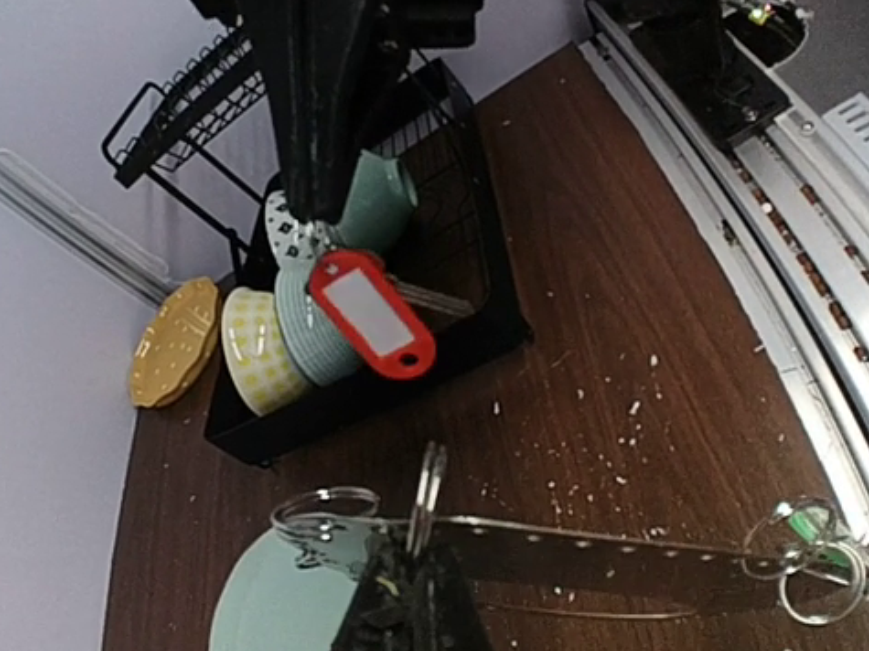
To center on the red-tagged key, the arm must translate left.
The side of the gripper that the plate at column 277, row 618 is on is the left.
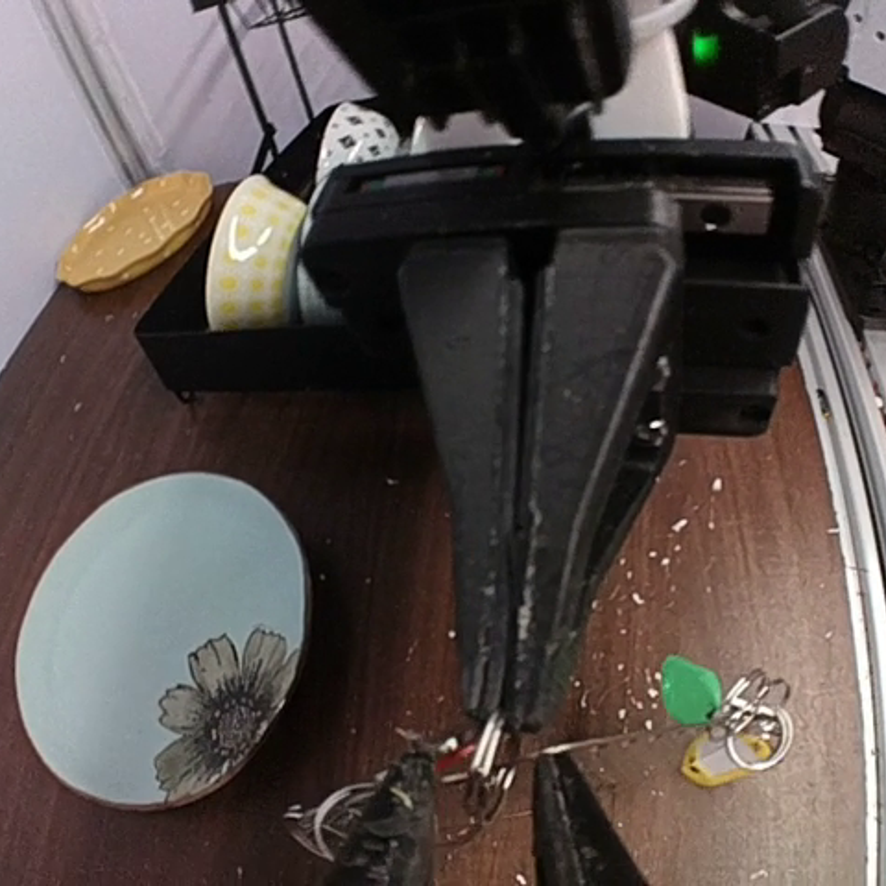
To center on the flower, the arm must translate left.
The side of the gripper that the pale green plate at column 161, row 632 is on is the left.
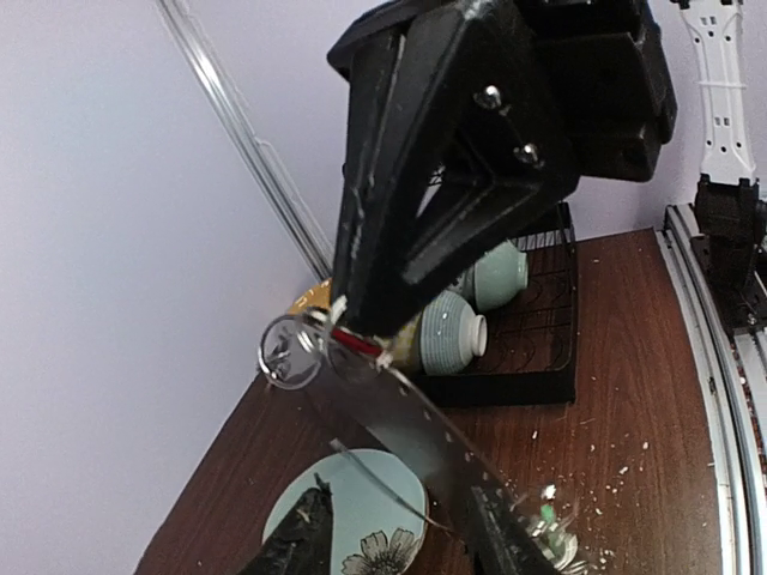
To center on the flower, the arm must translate left.
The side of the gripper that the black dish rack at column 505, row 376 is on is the right.
